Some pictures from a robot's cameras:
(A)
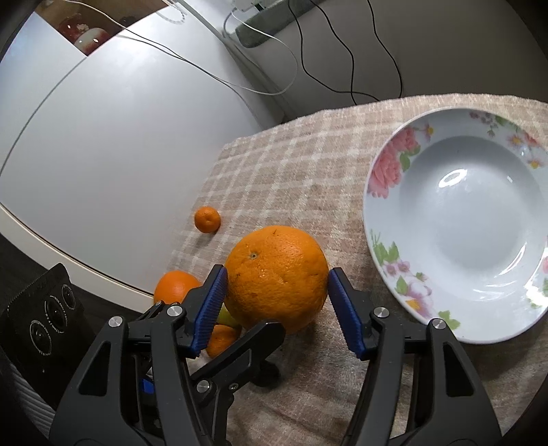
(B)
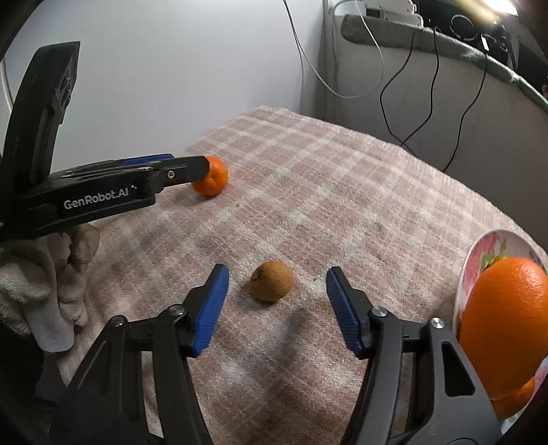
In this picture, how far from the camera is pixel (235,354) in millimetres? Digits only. 107
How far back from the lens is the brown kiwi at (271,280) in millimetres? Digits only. 121
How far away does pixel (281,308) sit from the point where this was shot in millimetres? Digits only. 128
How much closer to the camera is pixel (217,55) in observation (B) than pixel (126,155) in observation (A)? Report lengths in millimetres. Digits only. 56
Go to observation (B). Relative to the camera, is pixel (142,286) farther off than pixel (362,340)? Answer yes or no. Yes.
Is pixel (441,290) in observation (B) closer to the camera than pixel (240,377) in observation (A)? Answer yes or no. No.
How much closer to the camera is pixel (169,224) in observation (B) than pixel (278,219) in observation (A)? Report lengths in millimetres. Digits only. 52
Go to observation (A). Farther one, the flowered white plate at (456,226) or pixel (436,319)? flowered white plate at (456,226)
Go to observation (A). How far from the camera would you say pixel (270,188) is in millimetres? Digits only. 266
